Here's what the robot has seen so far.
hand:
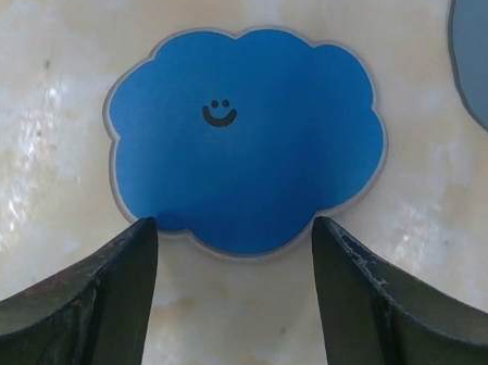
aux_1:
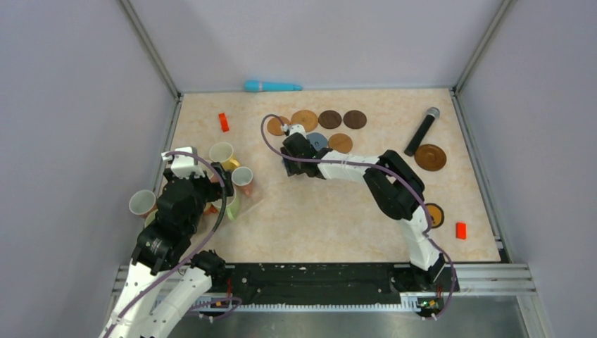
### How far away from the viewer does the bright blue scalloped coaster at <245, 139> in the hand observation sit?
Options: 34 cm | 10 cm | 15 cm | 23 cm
15 cm

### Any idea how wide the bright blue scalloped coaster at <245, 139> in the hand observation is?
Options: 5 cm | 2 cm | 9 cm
9 cm

